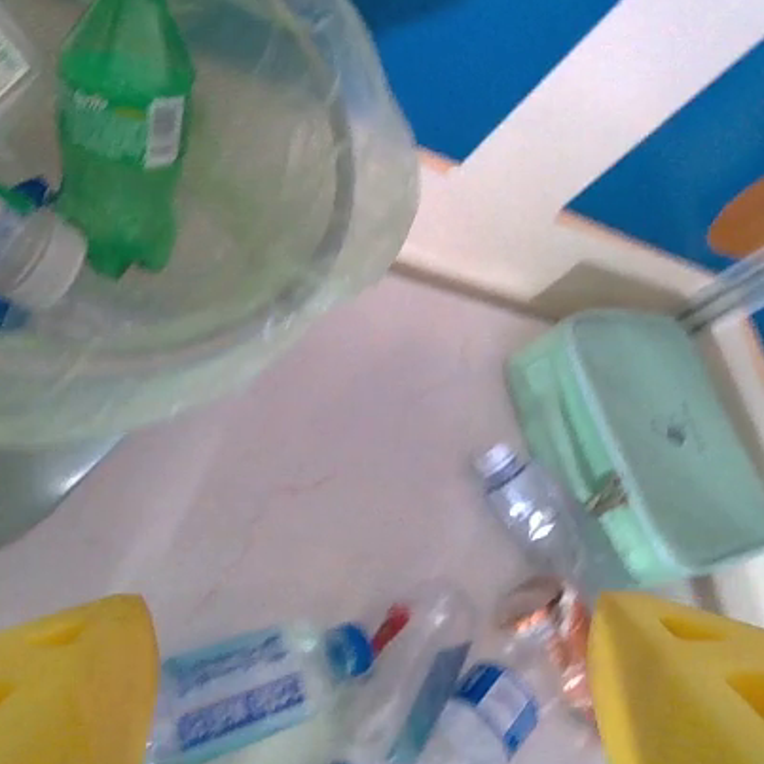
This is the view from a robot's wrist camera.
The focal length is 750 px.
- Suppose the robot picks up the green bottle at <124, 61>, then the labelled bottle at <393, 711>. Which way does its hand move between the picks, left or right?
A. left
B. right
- B
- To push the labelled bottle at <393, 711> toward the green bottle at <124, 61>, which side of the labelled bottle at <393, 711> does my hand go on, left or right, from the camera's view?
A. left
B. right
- B
